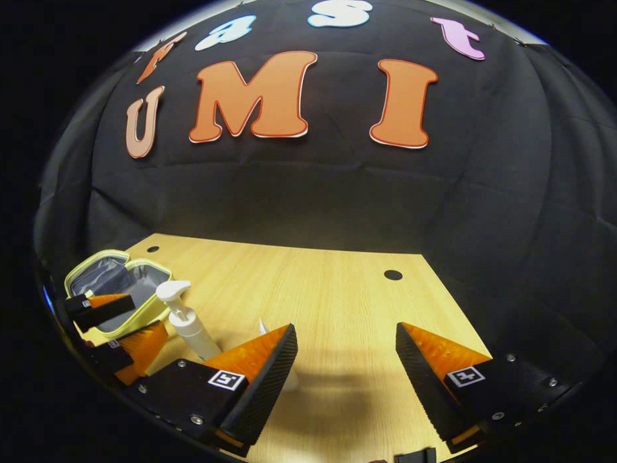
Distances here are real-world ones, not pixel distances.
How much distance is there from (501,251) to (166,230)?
3.907ft

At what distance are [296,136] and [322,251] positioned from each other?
1.289 feet

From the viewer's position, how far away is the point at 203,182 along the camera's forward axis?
1.926 ft

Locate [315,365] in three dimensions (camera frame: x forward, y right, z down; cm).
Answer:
(28.4, 0.1, 24.7)

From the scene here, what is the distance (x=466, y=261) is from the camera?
0.592 meters

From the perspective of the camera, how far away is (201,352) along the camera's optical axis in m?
0.226

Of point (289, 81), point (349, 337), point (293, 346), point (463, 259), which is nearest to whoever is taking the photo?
point (293, 346)

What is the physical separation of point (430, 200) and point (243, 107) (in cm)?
60.0

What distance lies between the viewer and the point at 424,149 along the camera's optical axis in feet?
1.517

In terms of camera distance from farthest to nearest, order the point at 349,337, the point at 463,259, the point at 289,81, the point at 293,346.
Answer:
the point at 463,259 > the point at 289,81 > the point at 349,337 > the point at 293,346

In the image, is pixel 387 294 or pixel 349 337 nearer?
pixel 349 337

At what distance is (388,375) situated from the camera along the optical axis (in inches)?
9.75

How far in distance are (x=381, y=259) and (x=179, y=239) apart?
72.9cm

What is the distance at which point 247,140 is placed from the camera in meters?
0.509

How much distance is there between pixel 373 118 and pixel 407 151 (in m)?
0.133

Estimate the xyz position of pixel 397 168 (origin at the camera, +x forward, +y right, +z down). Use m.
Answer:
(0.503, 0.230, -0.193)

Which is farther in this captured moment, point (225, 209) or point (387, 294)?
point (225, 209)

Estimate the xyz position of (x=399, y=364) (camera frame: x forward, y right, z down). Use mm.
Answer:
(267, 143, 257)

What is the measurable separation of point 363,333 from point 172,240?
739 millimetres

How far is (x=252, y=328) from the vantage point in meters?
0.368

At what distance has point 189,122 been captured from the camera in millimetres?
483

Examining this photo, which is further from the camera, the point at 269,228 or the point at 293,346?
the point at 269,228

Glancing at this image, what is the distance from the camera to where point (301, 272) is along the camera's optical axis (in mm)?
556
